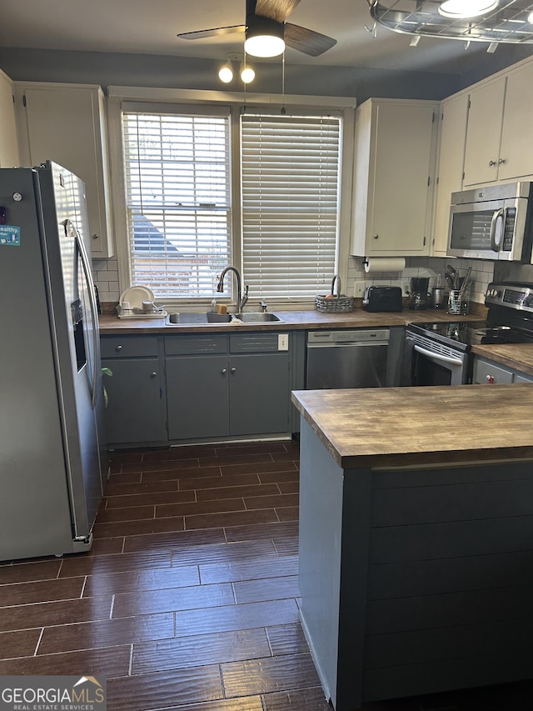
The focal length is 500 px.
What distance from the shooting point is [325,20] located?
3.03 metres

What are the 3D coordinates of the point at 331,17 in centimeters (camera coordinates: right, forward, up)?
(38, 299, 200)

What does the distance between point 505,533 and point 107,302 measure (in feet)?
10.6

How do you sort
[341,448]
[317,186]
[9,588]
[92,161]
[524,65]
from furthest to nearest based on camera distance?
[317,186]
[92,161]
[524,65]
[9,588]
[341,448]

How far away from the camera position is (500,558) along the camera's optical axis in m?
1.55

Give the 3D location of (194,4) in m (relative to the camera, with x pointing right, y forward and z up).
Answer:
(-0.40, 2.80, 1.95)

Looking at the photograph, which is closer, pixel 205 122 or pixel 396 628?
pixel 396 628

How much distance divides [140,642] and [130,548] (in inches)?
25.0

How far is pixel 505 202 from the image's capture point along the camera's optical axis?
2.90m

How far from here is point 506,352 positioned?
104 inches

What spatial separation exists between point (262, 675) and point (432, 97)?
418 centimetres

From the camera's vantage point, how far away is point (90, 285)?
2572mm

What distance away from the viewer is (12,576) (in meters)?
2.30

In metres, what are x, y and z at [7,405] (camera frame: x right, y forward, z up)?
(-1.15, 2.25, -0.22)

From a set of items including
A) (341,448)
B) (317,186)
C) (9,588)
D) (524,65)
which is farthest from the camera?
(317,186)

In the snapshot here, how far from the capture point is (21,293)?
2.16 m

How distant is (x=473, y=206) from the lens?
327 centimetres

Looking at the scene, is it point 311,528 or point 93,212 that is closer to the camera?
point 311,528

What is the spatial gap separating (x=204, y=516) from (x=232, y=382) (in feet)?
3.49

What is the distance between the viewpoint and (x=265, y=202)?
402 cm

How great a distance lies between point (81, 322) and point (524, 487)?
6.63 feet

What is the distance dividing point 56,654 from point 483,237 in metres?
3.08

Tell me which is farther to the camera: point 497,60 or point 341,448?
point 497,60
